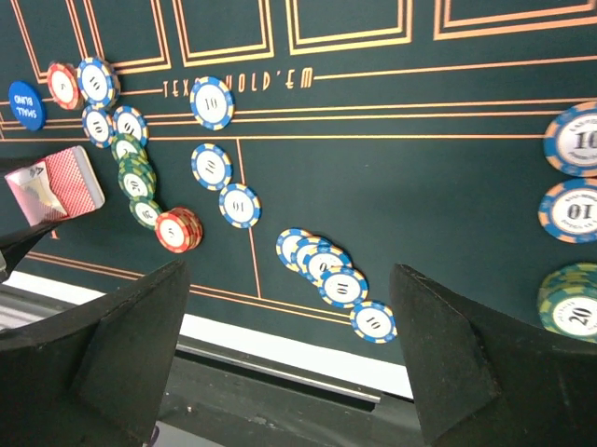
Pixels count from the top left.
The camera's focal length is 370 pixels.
Input: Which is at less depth: the surface at <275, 318> or the surface at <295, 62>?
Output: The closer one is the surface at <295, 62>.
Input: Which is nearest the camera out of the surface at <384, 127> and the surface at <181, 106>?
Output: I'd say the surface at <384, 127>.
Input: Depth to the surface at <387, 347>, please.
Output: Close to 30.6 cm.
Input: Along the viewing direction, how far away is the surface at <260, 254>?
Output: The depth is 32.4 cm.
Input: How far is it from the surface at <260, 254> over to the surface at <275, 318>?
Output: Estimated: 6.7 cm.
Input: How far does the surface at <523, 128> lie from the point of view of this shot?
Output: Depth: 20.8 cm.
Input: What distance separates the surface at <295, 62> from the surface at <384, 127>?
Output: Around 7.5 cm, point to point.
Input: Between the surface at <181, 106> and the surface at <523, 128>, how far is it?
Output: I get 24.5 cm.
